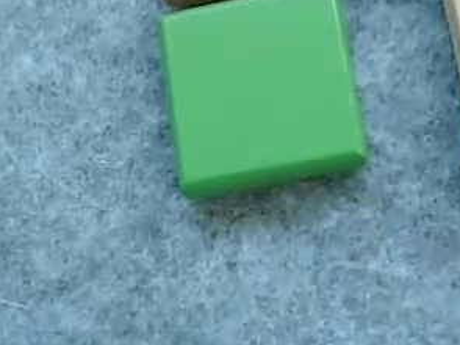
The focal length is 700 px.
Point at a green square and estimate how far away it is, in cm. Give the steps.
Position in the image: (265, 112)
Endpoints: (170, 105), (350, 73)
Size in pixels = √((350 − 170)² + (105 − 73)²) = 183 px
Physical size ≈ 3.4 cm
Distance = focal length × physical size ÷ size in pixels = 700 × 3.4 ÷ 183 = 13.0 cm
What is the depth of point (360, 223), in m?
0.133
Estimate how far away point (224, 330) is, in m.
0.134
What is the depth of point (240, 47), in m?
0.130
